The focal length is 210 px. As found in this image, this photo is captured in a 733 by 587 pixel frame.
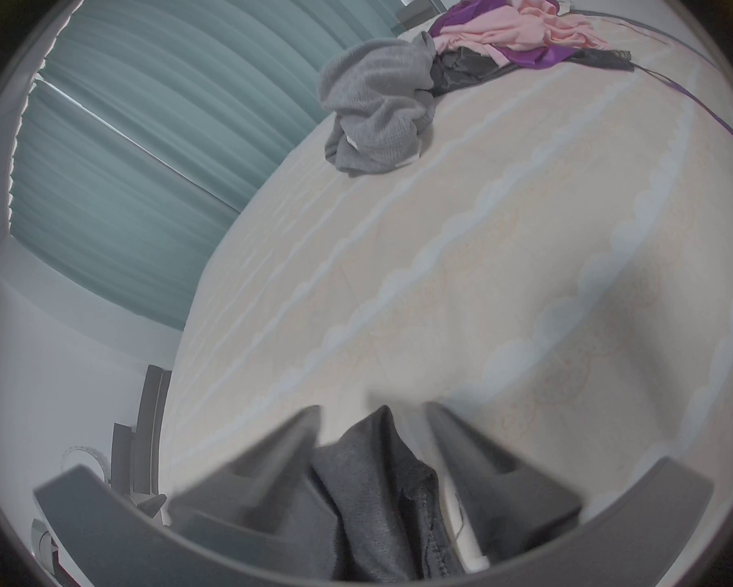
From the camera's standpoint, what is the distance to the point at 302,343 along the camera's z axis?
0.166 meters

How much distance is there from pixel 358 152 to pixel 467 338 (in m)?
0.221

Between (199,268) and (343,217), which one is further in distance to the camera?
(199,268)

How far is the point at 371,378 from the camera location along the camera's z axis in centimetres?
11.4

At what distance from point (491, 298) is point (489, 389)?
42 millimetres

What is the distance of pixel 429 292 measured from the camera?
115 mm

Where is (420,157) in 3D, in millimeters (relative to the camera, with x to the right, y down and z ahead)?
(51, -130, 178)

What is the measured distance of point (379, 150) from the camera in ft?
0.577

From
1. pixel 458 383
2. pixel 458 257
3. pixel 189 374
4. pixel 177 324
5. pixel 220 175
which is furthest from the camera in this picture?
pixel 177 324

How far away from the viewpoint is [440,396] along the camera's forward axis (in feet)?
0.287

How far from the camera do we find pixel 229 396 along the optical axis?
217 millimetres

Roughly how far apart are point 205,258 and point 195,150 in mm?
869

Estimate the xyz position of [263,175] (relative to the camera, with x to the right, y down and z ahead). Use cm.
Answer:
(-67.7, -77.4, 119.9)

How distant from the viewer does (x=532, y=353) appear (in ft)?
0.234

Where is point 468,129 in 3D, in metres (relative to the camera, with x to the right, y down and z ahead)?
(0.094, -0.153, 0.154)

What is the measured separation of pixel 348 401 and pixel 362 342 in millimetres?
37

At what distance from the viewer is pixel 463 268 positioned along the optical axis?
0.107 meters

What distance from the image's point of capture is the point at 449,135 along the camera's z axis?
16.7 cm

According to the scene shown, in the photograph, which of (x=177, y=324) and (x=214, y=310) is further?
(x=177, y=324)

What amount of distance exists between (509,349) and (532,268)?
0.131ft

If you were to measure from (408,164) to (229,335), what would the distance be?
33.8 centimetres

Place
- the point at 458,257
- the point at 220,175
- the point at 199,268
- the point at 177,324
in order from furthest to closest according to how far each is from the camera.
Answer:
the point at 177,324, the point at 199,268, the point at 220,175, the point at 458,257

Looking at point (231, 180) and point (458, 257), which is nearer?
point (458, 257)
